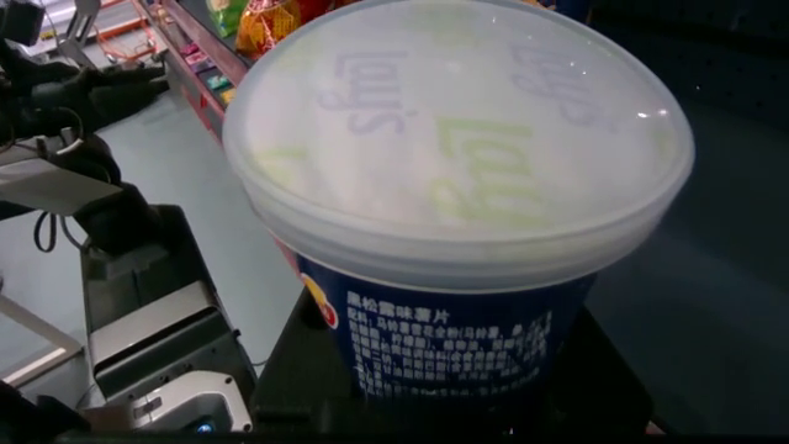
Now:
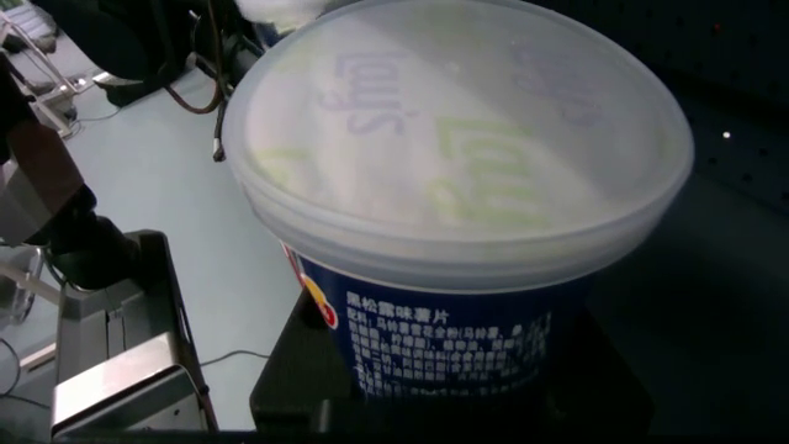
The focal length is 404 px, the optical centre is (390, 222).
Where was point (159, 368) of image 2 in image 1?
[196, 309]
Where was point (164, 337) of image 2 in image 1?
[196, 284]
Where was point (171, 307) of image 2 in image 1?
[199, 265]
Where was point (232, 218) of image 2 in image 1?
[210, 235]
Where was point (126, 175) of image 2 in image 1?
hidden
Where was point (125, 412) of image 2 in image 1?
[165, 350]
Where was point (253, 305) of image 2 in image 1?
[237, 316]
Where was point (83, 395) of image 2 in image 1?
[120, 338]
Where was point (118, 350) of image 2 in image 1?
[151, 300]
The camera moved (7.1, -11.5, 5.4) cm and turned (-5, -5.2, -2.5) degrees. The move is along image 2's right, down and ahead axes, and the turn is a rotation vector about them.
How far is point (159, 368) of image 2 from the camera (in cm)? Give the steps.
Same point in image 1: (196, 309)
Lens distortion: small
Corrected for the turn = (196, 309) rotated by (5, 5.2, 2.5) degrees = (239, 263)
Parallax in y = 263 - 368 = -105 px
Pixels from centre = 263 - 222 = 41 px
Depth = (focal length * move down - pixels from centre * move ahead) / parallax = (404 * (-11.5) - 41 * 5.4) / (-105) = (-4646 - 221.4) / (-105) = -4867.4 / (-105) = 46.4 cm
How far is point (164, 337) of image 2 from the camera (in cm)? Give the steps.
Same point in image 1: (196, 284)
Lens distortion: small
Corrected for the turn = (196, 284) rotated by (5, 5.2, 2.5) degrees = (239, 239)
Parallax in y = 239 - 337 = -98 px
Pixels from centre = 239 - 222 = 17 px
Depth = (focal length * move down - pixels from centre * move ahead) / parallax = (404 * (-11.5) - 17 * 5.4) / (-98) = (-4646 - 91.8) / (-98) = -4737.8 / (-98) = 48.3 cm
